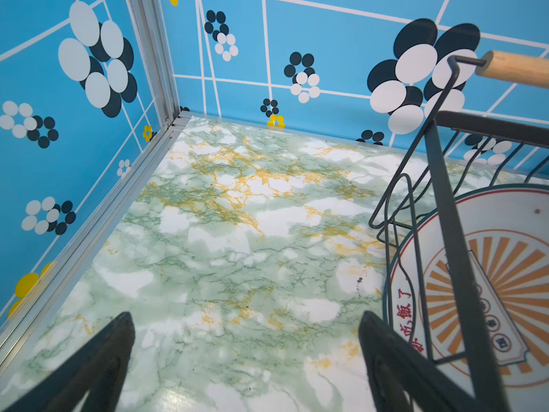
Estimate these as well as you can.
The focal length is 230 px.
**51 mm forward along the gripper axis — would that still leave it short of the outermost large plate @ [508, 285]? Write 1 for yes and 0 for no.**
1

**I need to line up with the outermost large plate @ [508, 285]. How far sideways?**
217 mm right to line up with the outermost large plate @ [508, 285].

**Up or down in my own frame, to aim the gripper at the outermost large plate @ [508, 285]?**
For pointing at the outermost large plate @ [508, 285], the required vertical shift in gripper coordinates is down.

